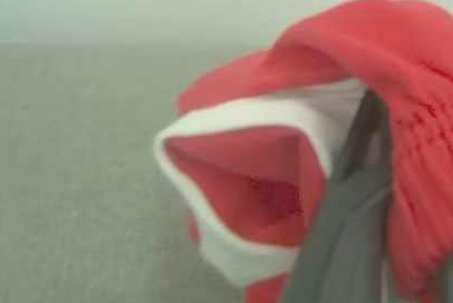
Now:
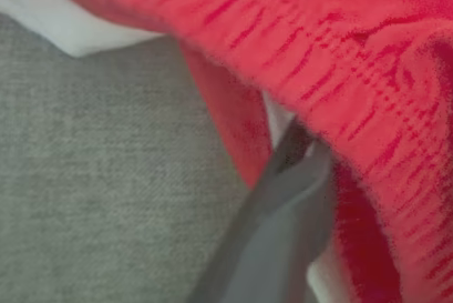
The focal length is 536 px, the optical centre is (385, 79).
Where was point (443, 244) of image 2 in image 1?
out of view
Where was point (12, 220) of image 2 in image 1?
out of view
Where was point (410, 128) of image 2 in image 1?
out of view
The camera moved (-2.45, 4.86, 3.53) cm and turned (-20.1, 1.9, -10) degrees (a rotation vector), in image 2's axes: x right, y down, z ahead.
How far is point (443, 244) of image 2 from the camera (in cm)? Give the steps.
In image 1: out of view, so can't triangulate
Estimated depth ≈ 10.4 cm
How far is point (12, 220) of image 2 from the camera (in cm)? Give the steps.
In image 1: out of view, so can't triangulate
Estimated depth ≈ 10.6 cm
